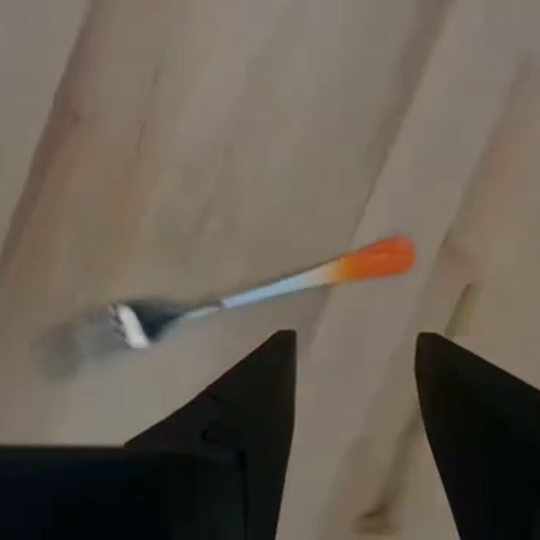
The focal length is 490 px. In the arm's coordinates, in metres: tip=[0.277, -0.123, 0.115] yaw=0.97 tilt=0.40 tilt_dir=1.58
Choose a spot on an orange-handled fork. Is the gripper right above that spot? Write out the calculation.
Orange-handled fork: at (242, 294)
Where the gripper would land: (255, 283)
Gap right in the picture ~ -0.007 m
Gap up in the picture ~ -0.005 m
Picture right, in the arm's axes = (cos(yaw), sin(yaw)) = (cos(0.97), sin(0.97)) = (0.565, 0.825)
Picture up, in the arm's axes = (-sin(yaw), cos(yaw)) = (-0.825, 0.565)
Move = gap right * picture right + gap up * picture up = -0.007 * (0.565, 0.825) + (-0.005) * (-0.825, 0.565) = (0.000, -0.009) m
New position = tip + move = (0.277, -0.123) + (0.000, -0.009) = (0.277, -0.132) m
Length of the move = sqrt(0.000**2 + (-0.009)**2) = 0.009 m
Lined up (within 0.02 m)? 0.009 < 0.02, so yes
